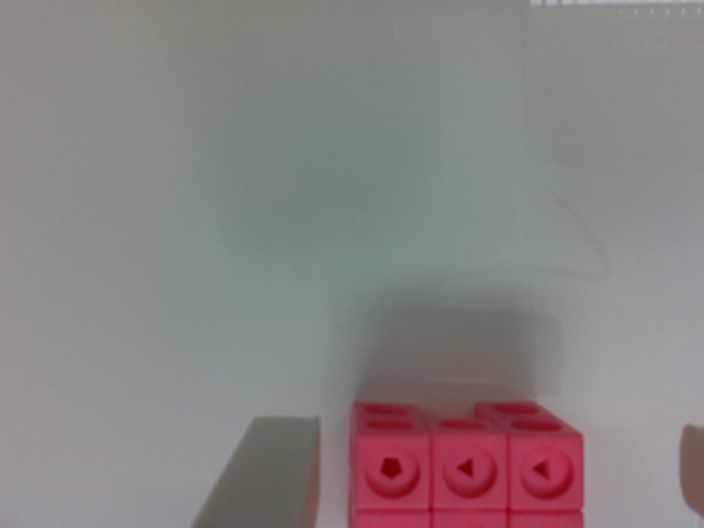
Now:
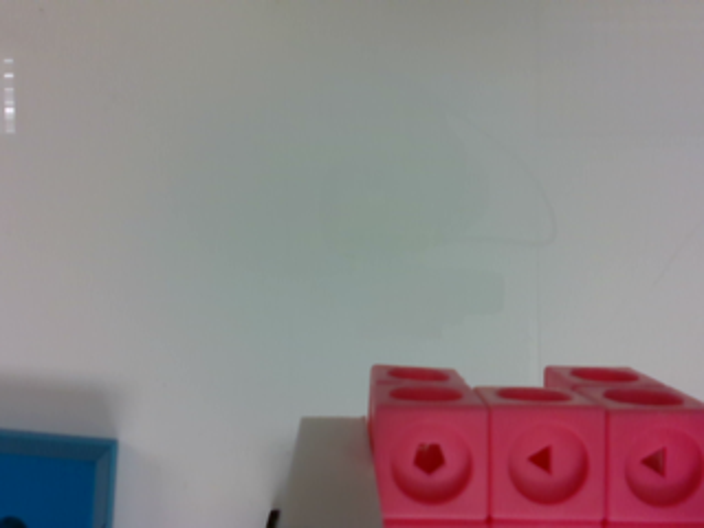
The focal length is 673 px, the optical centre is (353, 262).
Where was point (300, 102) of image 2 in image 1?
[255, 101]
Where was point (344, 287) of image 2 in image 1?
[323, 362]
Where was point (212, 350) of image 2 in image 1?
[133, 461]
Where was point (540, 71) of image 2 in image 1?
[590, 53]
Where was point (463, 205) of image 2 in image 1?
[488, 242]
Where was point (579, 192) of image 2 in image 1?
[651, 220]
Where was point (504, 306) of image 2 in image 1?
[552, 384]
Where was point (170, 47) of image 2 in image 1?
[68, 27]
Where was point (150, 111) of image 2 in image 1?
[40, 118]
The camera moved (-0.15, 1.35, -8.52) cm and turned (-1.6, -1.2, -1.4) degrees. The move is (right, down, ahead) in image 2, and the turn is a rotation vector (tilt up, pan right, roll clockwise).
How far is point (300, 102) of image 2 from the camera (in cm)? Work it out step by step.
Same point in image 1: (255, 101)
Lens distortion: small
With the camera's turn undone = (255, 101) rotated by (1.6, 1.2, 1.4) degrees = (273, 79)
Shift in x = 273 − 300 = -27 px
Pixels from centre = 273 − 353 = -80 px
Depth = (focal length × move right − pixels from centre × move ahead) / shift = (673 × (-0.15) − (-80) × (-8.52)) / (-27) = (-100.95 − 681.6) / (-27) = -782.55 / (-27) = 29.0 cm
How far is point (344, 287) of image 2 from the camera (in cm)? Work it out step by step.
Same point in image 1: (323, 362)
Lens distortion: small
With the camera's turn undone = (323, 362) rotated by (1.6, 1.2, 1.4) degrees = (335, 342)
Shift in y = 342 − 287 = 55 px
Pixels from centre = 342 − 262 = 80 px
Depth = (focal length × move down − pixels from centre × move ahead) / shift = (673 × 1.35 − 80 × (-8.52)) / 55 = (908.55 − (-681.6)) / 55 = 1590.15 / 55 = 28.9 cm
